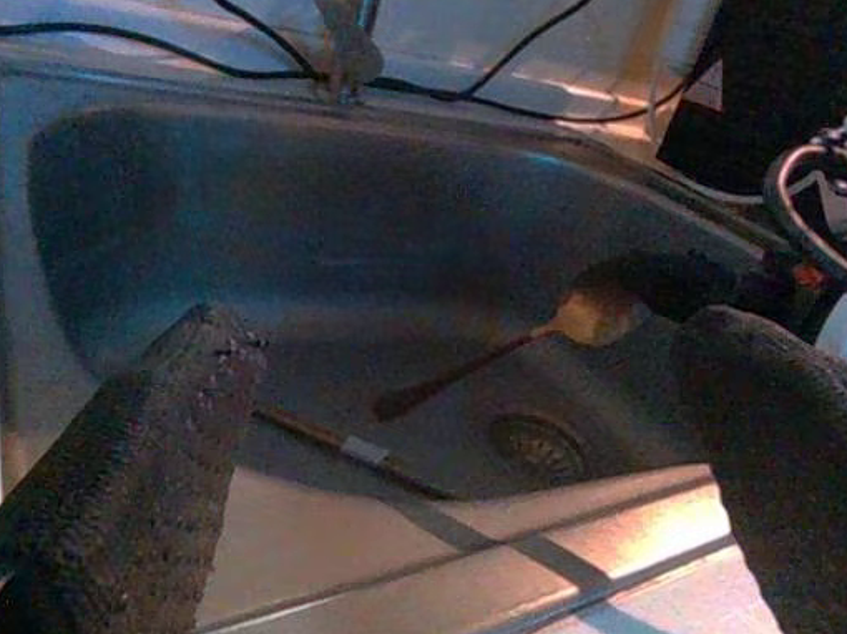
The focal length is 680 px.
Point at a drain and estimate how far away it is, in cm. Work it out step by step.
Location: (533, 443)
Edge pixels: (490, 423), (589, 473)
Span in pixels = sqrt((589 - 490)^2 + (473 - 423)^2) = 111 px
True span ≈ 8.2 cm
Depth = focal length * true span / span in pixels = 680 * 8.2 / 111 = 50.2 cm
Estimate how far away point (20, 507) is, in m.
0.060
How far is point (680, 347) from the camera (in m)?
0.101
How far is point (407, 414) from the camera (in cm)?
49.9
